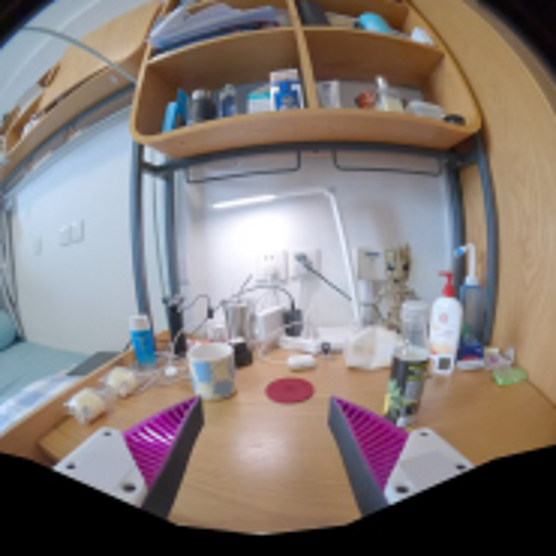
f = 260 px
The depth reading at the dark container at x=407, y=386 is 282 mm.
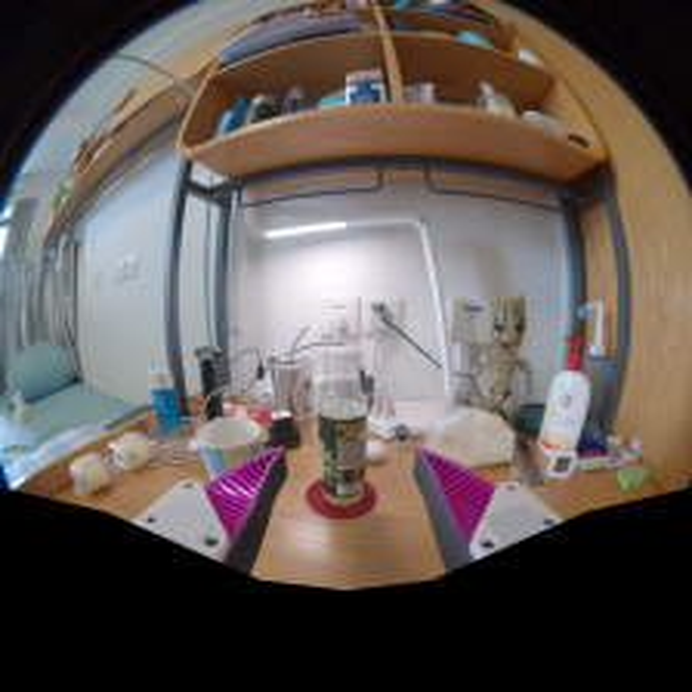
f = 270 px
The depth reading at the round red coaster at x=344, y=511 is 272 mm.
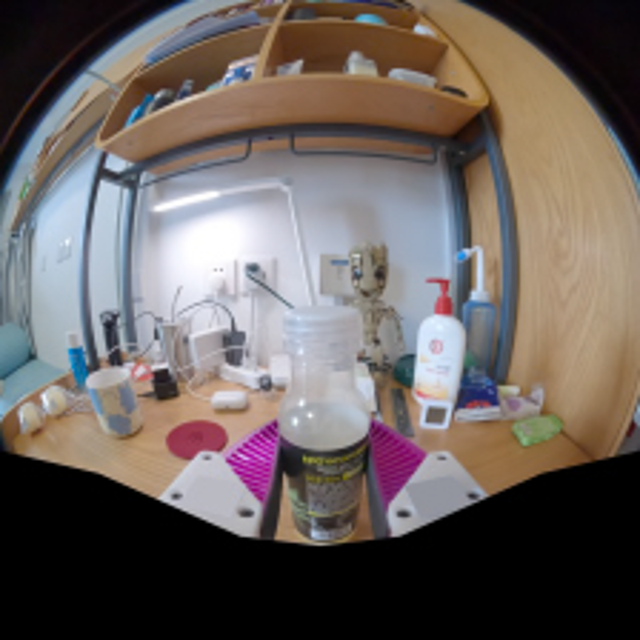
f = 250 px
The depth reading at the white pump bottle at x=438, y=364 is 337 mm.
